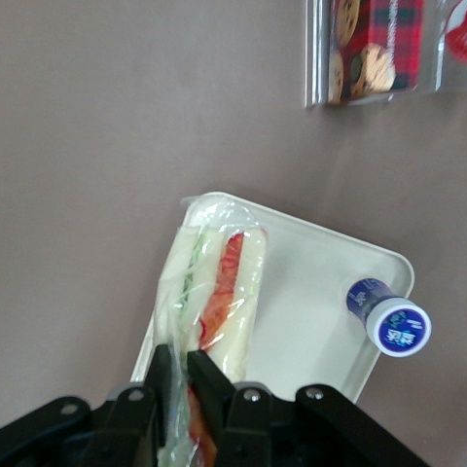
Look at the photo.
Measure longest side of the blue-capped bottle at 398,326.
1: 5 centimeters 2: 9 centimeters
2: 9 centimeters
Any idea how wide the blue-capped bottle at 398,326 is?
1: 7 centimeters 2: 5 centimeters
2: 5 centimeters
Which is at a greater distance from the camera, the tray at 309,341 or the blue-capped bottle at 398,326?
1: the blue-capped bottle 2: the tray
2: the tray
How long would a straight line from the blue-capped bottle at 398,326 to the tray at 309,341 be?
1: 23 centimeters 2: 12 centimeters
2: 12 centimeters
